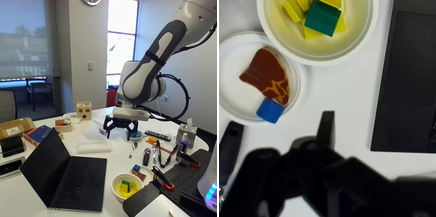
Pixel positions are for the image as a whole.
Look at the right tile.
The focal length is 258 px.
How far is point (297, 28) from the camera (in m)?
0.38
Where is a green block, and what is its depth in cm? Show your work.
Location: (323, 17)
Edge pixels: (306, 11), (337, 24)
Size in the image = √((337 − 306)² + (24 − 11)²) = 34 px
Actual size ≈ 4.2 cm
Distance from the camera = focal length × actual size / size in the image = 258 × 4.2 / 34 = 31.9 cm
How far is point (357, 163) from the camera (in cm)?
9.5
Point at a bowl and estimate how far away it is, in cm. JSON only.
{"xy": [356, 16], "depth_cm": 37.8}
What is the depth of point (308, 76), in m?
0.42
